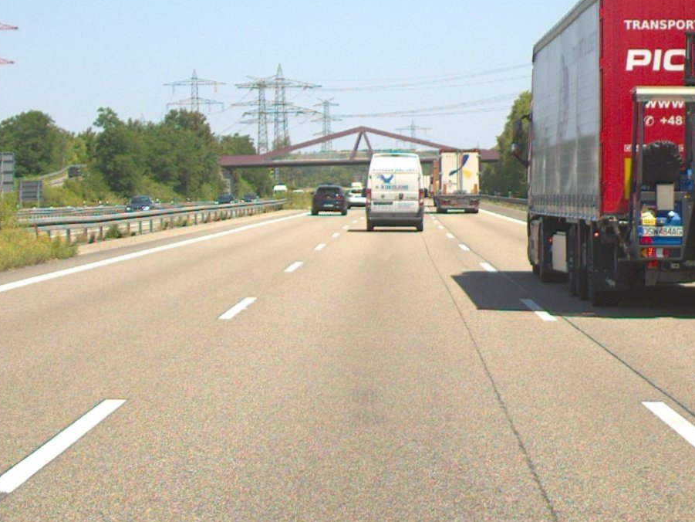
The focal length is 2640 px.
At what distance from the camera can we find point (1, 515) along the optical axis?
1222 centimetres

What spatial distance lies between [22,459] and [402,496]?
8.74ft

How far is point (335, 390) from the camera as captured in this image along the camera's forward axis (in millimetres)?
19707

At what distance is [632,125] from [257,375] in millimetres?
10407

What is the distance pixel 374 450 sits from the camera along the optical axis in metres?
15.3

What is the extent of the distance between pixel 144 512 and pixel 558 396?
7.30 metres

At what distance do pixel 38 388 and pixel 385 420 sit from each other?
11.9 feet

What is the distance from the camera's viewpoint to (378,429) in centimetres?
1645

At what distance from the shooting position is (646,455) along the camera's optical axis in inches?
590

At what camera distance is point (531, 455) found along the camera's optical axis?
591 inches

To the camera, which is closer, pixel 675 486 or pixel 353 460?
pixel 675 486

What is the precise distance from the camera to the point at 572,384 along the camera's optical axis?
795 inches

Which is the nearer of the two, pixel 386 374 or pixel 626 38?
pixel 386 374

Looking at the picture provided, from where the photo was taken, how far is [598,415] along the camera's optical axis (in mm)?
17639

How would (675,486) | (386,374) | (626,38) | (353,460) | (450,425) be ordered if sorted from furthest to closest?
(626,38)
(386,374)
(450,425)
(353,460)
(675,486)

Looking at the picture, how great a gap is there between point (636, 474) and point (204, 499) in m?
2.53

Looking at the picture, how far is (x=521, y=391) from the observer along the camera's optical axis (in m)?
19.6

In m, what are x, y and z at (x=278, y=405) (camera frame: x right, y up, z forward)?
(-0.47, -0.99, 18.24)

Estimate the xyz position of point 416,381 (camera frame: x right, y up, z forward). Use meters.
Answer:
(0.54, -0.93, 20.54)

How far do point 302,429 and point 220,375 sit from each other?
452 centimetres

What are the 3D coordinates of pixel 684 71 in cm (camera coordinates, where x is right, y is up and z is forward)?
(392, 219, 3068)

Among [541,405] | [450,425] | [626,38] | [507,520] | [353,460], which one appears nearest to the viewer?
[507,520]

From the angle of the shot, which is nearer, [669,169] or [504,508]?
[504,508]
